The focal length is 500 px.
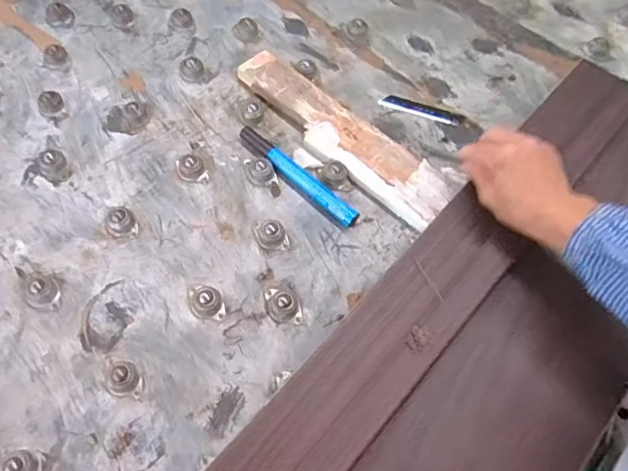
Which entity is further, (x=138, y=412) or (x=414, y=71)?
(x=414, y=71)

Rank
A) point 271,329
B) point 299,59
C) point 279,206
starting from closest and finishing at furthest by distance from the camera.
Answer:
point 271,329 → point 279,206 → point 299,59

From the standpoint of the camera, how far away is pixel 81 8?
653 millimetres

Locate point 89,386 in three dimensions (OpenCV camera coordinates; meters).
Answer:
(-0.203, 0.137, 0.443)

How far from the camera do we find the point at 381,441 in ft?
1.345

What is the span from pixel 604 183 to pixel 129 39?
586 millimetres

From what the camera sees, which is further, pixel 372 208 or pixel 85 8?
pixel 85 8

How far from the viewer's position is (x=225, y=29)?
655mm

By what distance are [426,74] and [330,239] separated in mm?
269

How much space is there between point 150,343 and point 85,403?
0.074 meters

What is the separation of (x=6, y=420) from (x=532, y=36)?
0.758m

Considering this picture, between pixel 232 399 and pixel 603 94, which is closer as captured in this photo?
pixel 232 399

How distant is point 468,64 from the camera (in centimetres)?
66.4

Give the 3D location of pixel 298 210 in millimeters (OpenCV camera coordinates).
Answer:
(-17, -27, 544)

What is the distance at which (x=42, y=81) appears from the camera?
0.593 meters

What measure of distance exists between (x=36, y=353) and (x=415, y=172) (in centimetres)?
41.9

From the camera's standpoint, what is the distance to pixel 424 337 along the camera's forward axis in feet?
1.413

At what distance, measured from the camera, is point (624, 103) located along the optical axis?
0.576m

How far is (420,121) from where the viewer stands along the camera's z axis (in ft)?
1.994

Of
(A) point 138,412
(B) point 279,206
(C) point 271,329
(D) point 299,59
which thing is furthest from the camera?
(D) point 299,59

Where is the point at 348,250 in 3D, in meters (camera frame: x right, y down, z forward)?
(0.035, 0.016, 0.526)

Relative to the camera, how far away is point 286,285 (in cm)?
50.0

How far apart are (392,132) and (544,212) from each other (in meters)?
0.212
